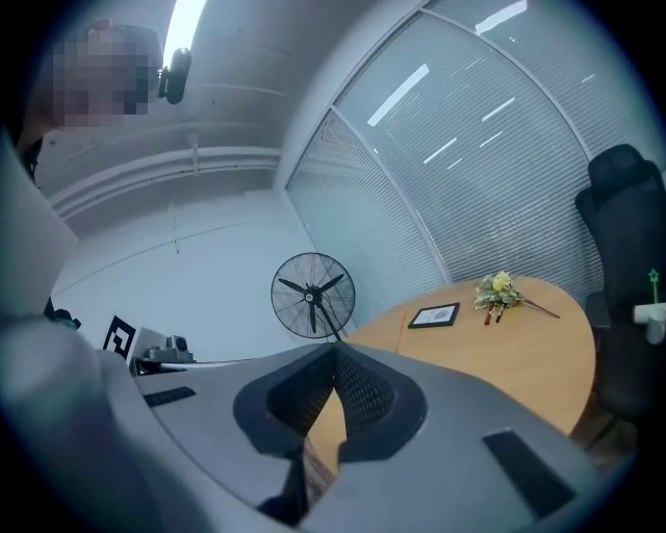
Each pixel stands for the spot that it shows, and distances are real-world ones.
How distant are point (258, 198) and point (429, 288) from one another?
2117mm

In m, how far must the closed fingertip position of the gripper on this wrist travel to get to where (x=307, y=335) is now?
1.374

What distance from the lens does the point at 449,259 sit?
84.9 centimetres

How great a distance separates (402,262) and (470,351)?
821 mm

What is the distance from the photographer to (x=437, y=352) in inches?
16.01

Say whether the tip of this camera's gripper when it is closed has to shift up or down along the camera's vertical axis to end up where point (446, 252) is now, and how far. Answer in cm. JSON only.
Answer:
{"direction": "up", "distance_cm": 13.3}

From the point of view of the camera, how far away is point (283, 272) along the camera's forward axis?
1.374 meters

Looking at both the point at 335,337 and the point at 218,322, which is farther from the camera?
the point at 335,337

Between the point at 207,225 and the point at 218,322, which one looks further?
the point at 207,225

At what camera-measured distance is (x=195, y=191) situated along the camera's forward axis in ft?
4.645

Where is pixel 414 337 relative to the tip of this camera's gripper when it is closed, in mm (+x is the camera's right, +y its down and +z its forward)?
(328, 236, 447)

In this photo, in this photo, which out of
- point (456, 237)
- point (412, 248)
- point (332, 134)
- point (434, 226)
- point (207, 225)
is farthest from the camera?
point (207, 225)

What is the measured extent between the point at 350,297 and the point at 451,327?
0.918 metres

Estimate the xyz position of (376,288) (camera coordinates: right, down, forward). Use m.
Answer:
(0.368, 0.206, 1.338)

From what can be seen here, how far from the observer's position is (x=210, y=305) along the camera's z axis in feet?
3.976

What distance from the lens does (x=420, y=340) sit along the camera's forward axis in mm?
513

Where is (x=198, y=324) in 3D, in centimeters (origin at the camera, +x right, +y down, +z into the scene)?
(-122.1, 53.0, 110.3)

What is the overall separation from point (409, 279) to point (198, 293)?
1.824 m

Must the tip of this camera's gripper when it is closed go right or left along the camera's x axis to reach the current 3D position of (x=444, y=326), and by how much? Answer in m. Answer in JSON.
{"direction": "right", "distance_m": 0.430}

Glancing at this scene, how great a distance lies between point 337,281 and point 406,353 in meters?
0.911

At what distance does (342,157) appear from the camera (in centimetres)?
113.8

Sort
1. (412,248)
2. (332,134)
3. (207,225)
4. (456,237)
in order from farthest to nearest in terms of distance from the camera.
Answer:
(207,225)
(332,134)
(412,248)
(456,237)

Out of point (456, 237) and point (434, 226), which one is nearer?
point (456, 237)

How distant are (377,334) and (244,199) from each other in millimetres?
2048

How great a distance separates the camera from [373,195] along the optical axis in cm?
107.8

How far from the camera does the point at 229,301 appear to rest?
4.305ft

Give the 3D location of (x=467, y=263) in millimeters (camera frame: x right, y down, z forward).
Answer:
(794, -9, 769)
